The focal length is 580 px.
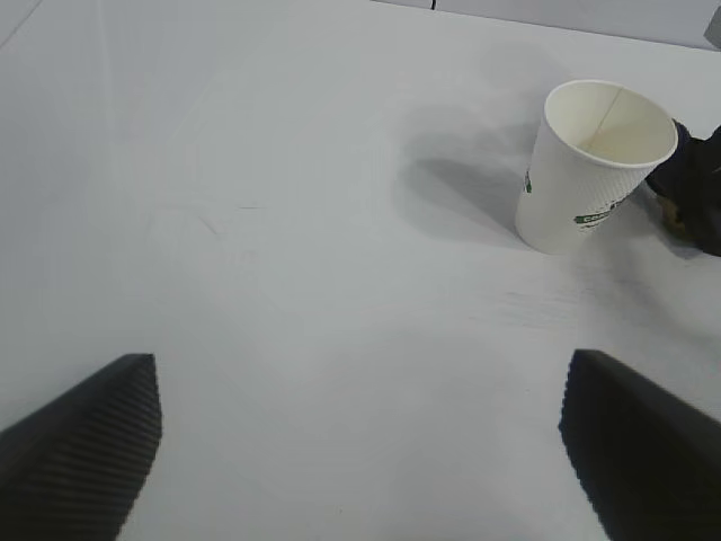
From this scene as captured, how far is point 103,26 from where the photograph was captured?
0.609 metres

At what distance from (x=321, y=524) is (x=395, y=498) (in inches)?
1.82

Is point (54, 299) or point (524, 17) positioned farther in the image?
point (524, 17)

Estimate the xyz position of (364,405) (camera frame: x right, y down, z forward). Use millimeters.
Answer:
(-2, 98, 383)

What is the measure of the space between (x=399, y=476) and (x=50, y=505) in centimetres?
29.9

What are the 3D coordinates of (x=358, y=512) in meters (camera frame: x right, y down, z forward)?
(-0.005, 0.150, 0.343)

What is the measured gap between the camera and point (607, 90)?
1.394 feet

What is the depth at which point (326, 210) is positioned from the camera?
485 mm

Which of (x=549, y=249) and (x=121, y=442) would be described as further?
(x=549, y=249)

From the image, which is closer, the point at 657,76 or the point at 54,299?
the point at 54,299

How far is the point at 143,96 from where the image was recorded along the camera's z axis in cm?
54.9

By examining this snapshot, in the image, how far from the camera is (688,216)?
464 millimetres

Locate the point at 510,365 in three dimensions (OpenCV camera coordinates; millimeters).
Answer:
(101, 78, 411)

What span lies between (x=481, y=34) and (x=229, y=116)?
32.3 cm

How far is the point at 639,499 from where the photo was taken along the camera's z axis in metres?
0.097

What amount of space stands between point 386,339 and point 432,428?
0.228 feet

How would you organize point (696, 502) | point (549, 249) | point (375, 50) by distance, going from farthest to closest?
point (375, 50), point (549, 249), point (696, 502)

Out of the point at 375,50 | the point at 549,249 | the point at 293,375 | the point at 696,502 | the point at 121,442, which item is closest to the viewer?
the point at 696,502

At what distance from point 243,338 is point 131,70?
1.065 feet

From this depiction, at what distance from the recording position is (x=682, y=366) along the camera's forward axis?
42.4 cm

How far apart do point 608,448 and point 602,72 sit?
644mm

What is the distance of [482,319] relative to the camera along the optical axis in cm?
43.2

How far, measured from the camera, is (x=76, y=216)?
17.89 inches
